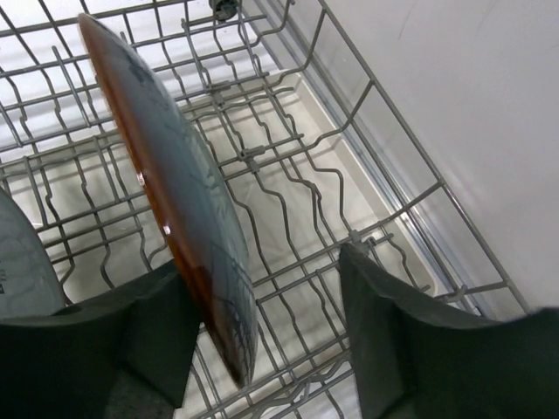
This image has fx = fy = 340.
Horizontally speaking, is the plate at pixel (177, 172) right of the tool tip? Answer in JSON.
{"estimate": false}
